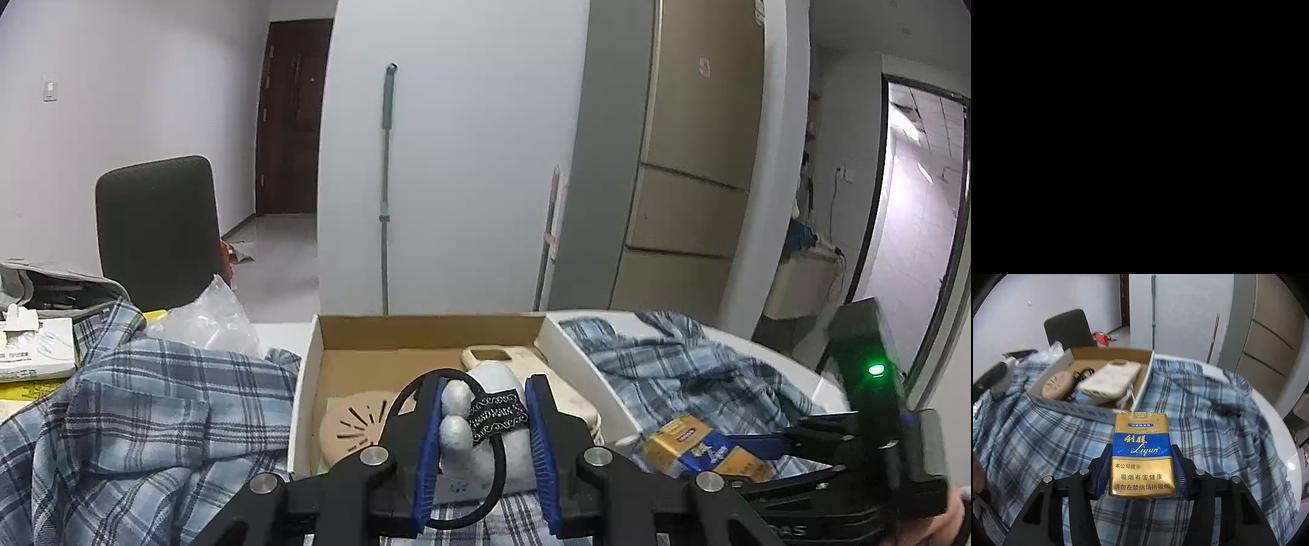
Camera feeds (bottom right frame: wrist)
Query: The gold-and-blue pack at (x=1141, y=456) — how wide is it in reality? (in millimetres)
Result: Approximately 52mm.
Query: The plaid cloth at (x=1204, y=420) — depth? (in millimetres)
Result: Approximately 198mm.
